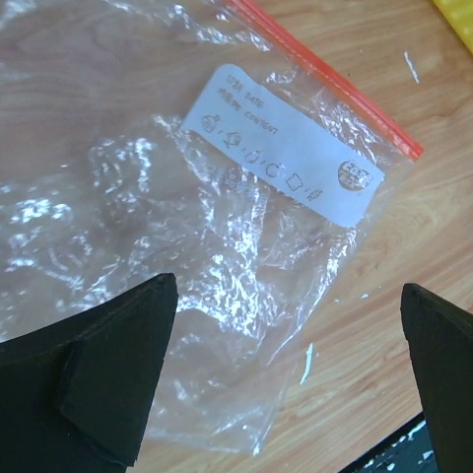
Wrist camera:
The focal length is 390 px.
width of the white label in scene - 5.3 cm.
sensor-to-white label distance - 25.4 cm.
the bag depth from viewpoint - 23.6 cm.
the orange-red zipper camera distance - 28.2 cm.
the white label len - 14.5 cm.
